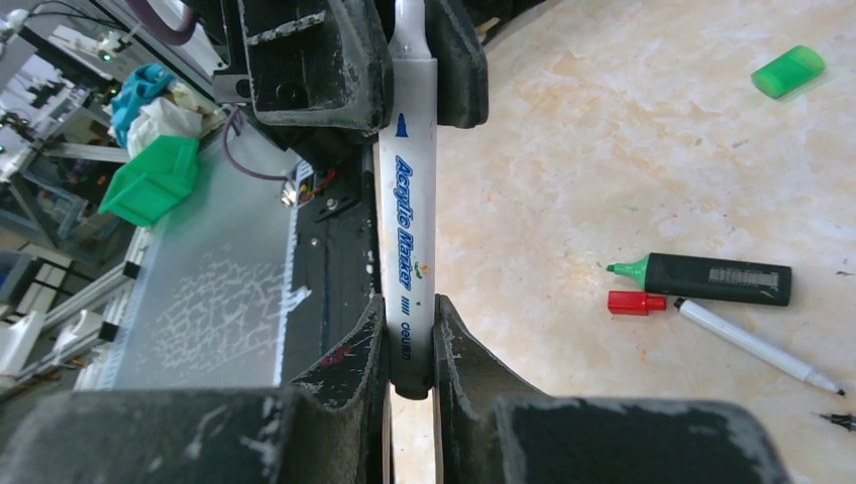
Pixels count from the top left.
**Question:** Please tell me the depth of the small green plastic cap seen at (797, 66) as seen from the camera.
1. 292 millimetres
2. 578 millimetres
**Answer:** 1

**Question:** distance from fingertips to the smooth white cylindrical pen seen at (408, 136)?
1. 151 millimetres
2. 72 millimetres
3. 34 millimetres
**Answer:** 2

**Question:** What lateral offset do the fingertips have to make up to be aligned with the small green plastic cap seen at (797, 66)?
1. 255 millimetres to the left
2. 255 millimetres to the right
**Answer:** 2

